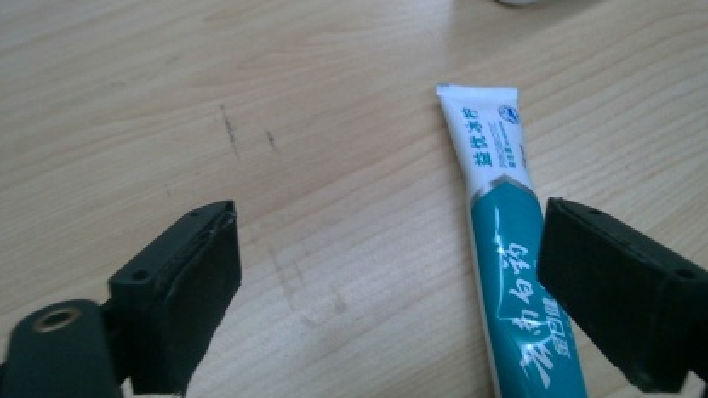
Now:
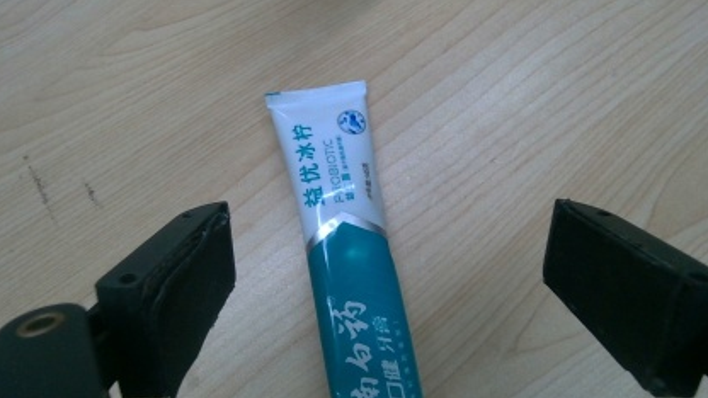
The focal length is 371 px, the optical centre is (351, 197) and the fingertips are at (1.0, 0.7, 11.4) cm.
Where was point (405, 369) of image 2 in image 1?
[562, 311]
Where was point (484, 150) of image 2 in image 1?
[619, 157]
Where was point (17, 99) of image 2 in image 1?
[223, 65]
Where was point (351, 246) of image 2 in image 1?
[513, 201]
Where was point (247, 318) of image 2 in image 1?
[398, 260]
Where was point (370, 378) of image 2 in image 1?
[531, 311]
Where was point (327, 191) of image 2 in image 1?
[494, 156]
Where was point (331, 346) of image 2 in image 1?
[495, 277]
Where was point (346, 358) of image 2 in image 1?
[509, 289]
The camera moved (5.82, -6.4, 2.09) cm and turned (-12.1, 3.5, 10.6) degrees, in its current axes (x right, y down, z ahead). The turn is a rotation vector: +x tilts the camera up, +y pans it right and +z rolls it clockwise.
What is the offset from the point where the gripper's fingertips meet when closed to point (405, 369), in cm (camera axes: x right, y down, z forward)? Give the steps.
Same point in image 1: (562, 311)
Lens distortion: small
With the camera's turn undone = (562, 311) rotated by (12.1, -3.5, -10.6) degrees = (536, 192)
Parallax in y = 192 - 369 = -177 px
Pixels from centre = 192 - 197 = -5 px
Depth = (focal length * move down - pixels from centre * move ahead) / parallax = (371 * (-6.4) - (-5) * 2.09) / (-177) = (-2374.4 - (-10.45)) / (-177) = -2363.95 / (-177) = 13.4 cm
Right of the camera = (x - centre x) * depth / focal length = (405 - 351) * 13.4 / 371 = 2.0 cm
Down from the camera = (y - centre y) * depth / focal length = (369 - 197) * 13.4 / 371 = 6.2 cm
Offset = (right, down, depth) - fingertips = (2.0, 6.2, 13.4) - (1.0, 0.7, 11.4) = (1.0, 5.5, 2.0) cm
Between the fingers? no
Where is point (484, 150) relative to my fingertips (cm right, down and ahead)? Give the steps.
Same point in image 1: (619, 157)
Lens distortion: small
With the camera's turn undone = (619, 157) rotated by (12.1, -3.5, -10.6) degrees = (581, 30)
Parallax in y = 30 - 150 = -120 px
Pixels from centre = 30 - 197 = -167 px
Depth = (focal length * move down - pixels from centre * move ahead) / parallax = (371 * (-6.4) - (-167) * 2.09) / (-120) = (-2374.4 - (-349.03)) / (-120) = -2025.37 / (-120) = 16.9 cm
Right of the camera = (x - centre x) * depth / focal length = (484 - 351) * 16.9 / 371 = 6.1 cm
Down from the camera = (y - centre y) * depth / focal length = (150 - 197) * 16.9 / 371 = -2.1 cm
Offset = (right, down, depth) - fingertips = (6.1, -2.1, 16.9) - (1.0, 0.7, 11.4) = (5.1, -2.8, 5.5) cm
Between the fingers? no
